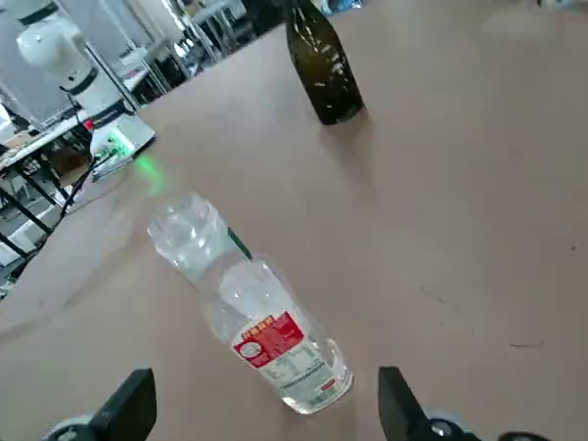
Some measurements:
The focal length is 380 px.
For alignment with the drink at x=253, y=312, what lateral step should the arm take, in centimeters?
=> 1.5 to the left
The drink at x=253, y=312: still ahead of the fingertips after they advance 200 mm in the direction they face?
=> No
